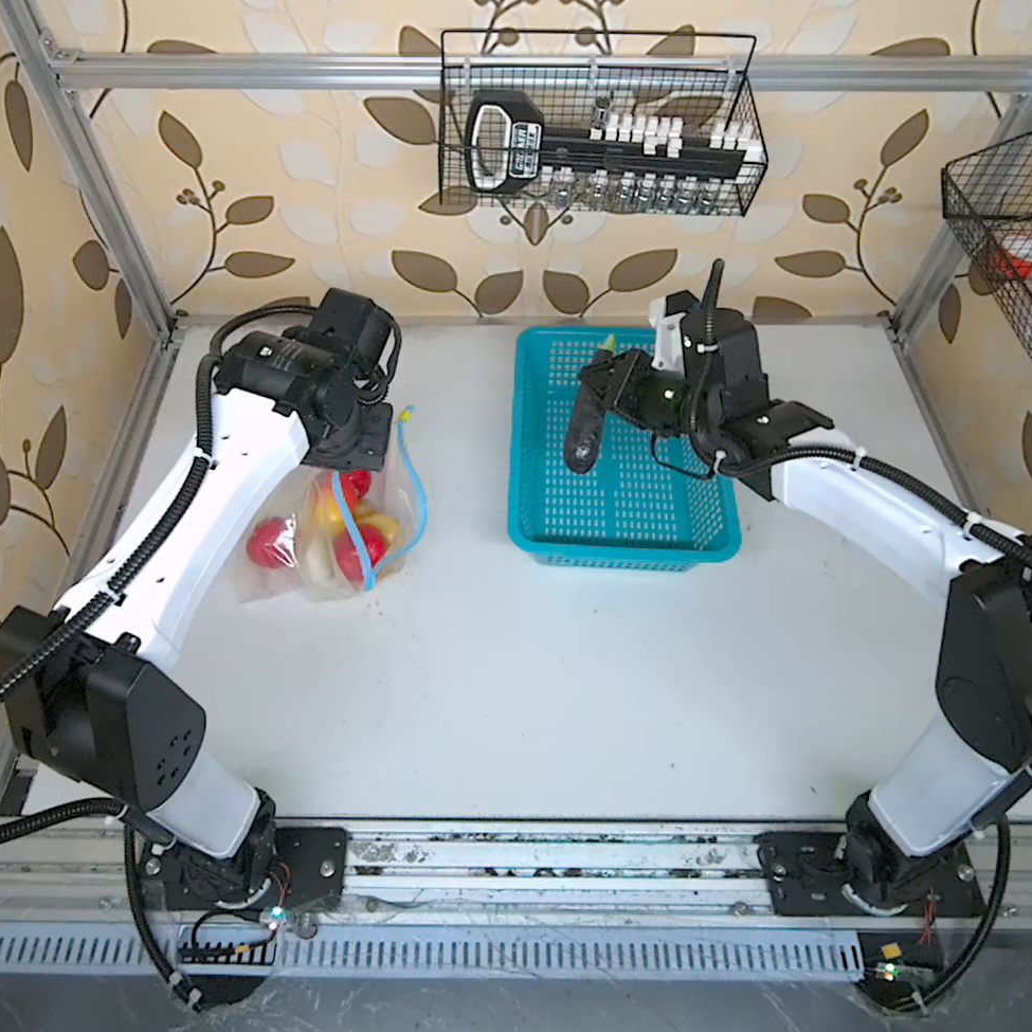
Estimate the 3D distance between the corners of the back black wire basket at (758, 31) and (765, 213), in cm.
20.3
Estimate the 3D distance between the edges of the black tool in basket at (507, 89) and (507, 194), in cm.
11.5
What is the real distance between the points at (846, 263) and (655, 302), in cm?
51.3
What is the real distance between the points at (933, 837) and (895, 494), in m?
0.287
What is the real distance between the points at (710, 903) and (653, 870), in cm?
5.7
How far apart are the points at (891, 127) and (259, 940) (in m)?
1.167
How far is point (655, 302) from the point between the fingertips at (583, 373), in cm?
11.4
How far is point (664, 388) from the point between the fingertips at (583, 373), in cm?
13.7
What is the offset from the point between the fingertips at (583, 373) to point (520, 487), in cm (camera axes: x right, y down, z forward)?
-7.0, 13.3, 3.2
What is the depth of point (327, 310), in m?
0.621
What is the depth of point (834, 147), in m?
1.026
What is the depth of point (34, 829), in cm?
45.6
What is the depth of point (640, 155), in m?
0.835
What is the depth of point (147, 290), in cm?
119.7
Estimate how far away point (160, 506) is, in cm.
47.8
